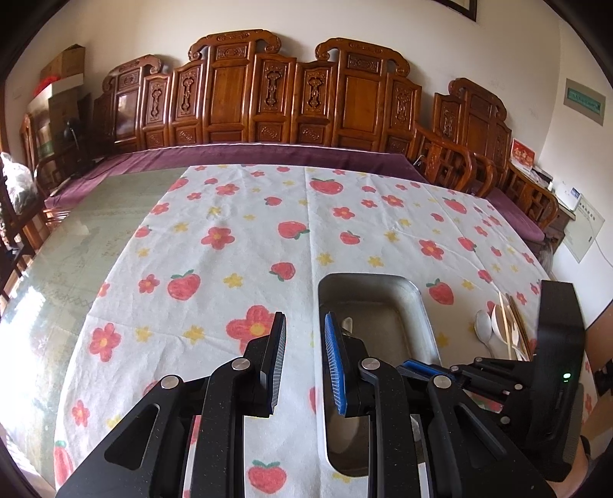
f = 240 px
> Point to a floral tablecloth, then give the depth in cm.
238,238, 38 cm
